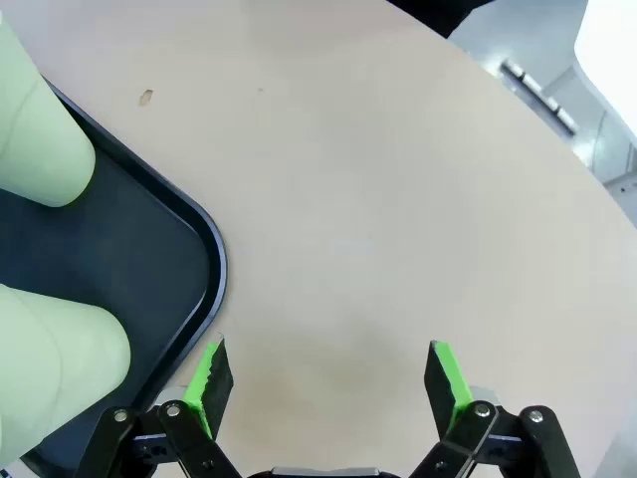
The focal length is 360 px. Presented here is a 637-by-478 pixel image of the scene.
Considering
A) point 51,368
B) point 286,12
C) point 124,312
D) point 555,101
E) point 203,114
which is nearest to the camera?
point 51,368

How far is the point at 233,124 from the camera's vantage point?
26.4 cm

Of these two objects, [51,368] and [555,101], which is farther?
[555,101]

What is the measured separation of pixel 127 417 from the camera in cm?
8.8

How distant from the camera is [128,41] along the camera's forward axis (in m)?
0.27

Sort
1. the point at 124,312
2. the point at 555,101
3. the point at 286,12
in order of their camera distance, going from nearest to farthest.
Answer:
the point at 124,312 → the point at 286,12 → the point at 555,101

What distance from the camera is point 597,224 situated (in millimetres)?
299

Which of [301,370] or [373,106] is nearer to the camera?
[301,370]

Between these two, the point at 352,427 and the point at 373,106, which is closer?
the point at 352,427

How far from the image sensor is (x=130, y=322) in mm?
230

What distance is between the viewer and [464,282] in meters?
0.27

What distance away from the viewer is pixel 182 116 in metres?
0.26

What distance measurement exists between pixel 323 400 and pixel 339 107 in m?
0.23

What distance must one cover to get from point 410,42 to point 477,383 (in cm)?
31.1

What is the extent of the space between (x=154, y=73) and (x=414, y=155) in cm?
23.2

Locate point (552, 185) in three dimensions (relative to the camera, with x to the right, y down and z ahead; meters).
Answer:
(0.225, -0.061, 0.296)

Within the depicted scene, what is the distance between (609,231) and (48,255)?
0.53 meters

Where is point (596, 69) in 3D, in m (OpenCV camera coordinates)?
(0.389, -0.252, 0.353)

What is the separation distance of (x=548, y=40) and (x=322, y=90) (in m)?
1.90

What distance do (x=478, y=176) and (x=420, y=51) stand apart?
0.438 ft

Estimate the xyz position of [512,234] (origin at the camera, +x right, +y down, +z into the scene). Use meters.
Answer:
(0.165, -0.012, 0.280)

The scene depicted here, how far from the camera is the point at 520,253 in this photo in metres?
0.28

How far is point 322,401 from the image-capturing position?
240 millimetres
